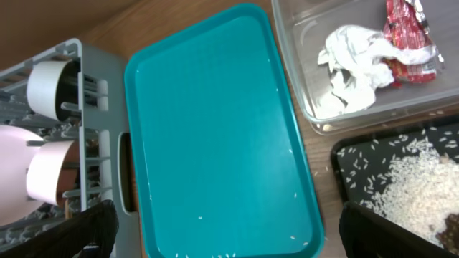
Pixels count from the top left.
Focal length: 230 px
Q: Left or right of the claw is the red wrapper at [404, 31]?
A: right
Q: Left or right of the claw is the black tray at [445, 124]?
A: right
Q: how far forward must the claw go to be level with the red wrapper at [404, 31]
Use centimetres.
A: 23.3
Q: How much further along its pointing direction must the tool tip go to reach the level of the teal tray at [226, 196]? Use centimetres.
A: 22.4
Q: How far forward, along the gripper's axis, is the black tray at [445, 124] from the tips of the jaws? Use centimetres.
A: 18.5
Q: Which vertical way does the arm shift, in its camera's picture, to aim straight at the red wrapper at [404, 31]?
A: up
